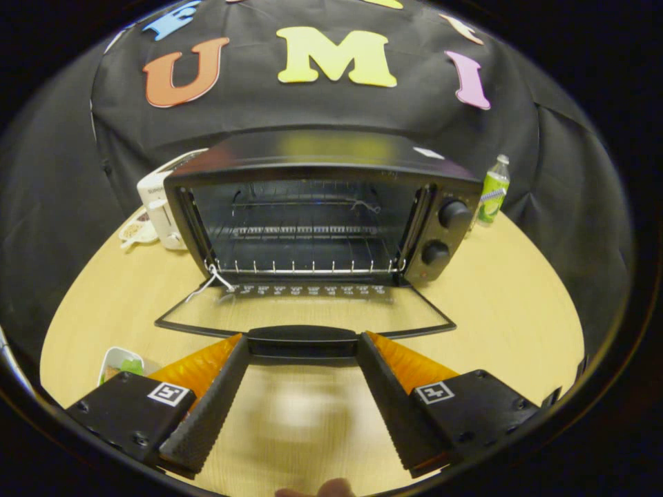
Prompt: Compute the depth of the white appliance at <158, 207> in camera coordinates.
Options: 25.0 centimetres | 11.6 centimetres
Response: 25.0 centimetres

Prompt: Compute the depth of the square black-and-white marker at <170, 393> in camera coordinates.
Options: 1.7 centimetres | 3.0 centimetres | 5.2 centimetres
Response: 5.2 centimetres

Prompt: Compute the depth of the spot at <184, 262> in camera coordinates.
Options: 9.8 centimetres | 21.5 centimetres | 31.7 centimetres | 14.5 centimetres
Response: 31.7 centimetres

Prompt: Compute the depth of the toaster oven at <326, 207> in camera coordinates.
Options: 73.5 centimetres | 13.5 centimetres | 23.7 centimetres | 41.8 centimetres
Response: 41.8 centimetres

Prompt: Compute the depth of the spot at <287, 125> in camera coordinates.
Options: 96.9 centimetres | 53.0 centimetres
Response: 53.0 centimetres

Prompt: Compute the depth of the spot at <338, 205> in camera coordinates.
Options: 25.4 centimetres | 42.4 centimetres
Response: 42.4 centimetres

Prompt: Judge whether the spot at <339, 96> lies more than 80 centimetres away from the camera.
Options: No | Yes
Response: No

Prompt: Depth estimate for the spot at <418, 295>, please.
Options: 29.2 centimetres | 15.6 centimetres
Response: 29.2 centimetres

